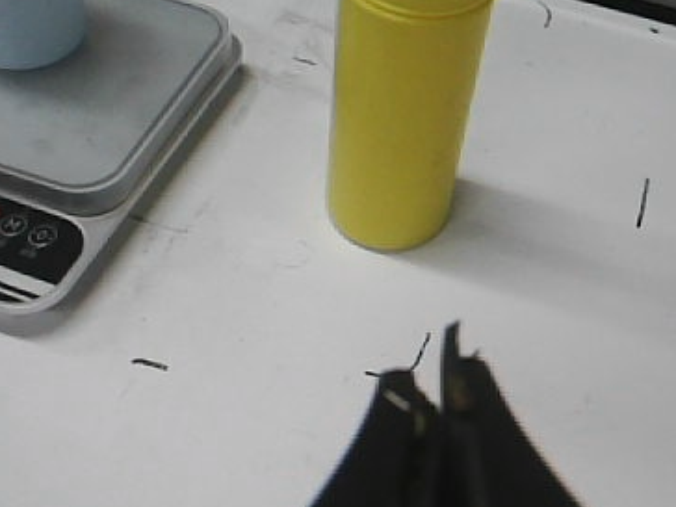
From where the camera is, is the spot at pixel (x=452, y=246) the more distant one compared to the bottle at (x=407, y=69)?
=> yep
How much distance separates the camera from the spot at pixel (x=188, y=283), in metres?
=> 0.435 metres
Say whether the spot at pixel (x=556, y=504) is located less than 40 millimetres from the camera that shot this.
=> nope
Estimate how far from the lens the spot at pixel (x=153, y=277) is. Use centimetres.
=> 43.6 centimetres
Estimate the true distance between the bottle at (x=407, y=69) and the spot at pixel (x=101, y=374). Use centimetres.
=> 18.4 centimetres
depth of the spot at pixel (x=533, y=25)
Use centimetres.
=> 57.1 centimetres
